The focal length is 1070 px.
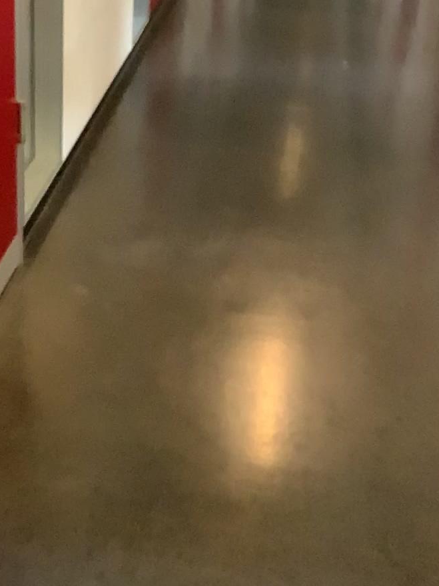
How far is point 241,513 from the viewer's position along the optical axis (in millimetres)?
2238

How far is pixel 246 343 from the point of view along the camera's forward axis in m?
2.79

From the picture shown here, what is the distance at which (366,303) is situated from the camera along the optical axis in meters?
3.02

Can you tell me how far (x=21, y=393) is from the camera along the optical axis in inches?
99.6

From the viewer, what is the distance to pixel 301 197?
11.8ft

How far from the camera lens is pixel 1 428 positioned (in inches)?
95.0

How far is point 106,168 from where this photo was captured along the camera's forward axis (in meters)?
3.68

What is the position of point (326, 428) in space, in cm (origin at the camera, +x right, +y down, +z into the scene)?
(24, 31, 251)

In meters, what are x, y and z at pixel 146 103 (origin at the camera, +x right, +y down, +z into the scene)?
(-0.29, -0.76, 4.26)

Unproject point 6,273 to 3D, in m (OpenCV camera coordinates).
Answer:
(-0.58, -0.05, 2.89)

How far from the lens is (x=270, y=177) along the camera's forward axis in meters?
3.72

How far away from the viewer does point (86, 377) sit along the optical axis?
2.60 metres
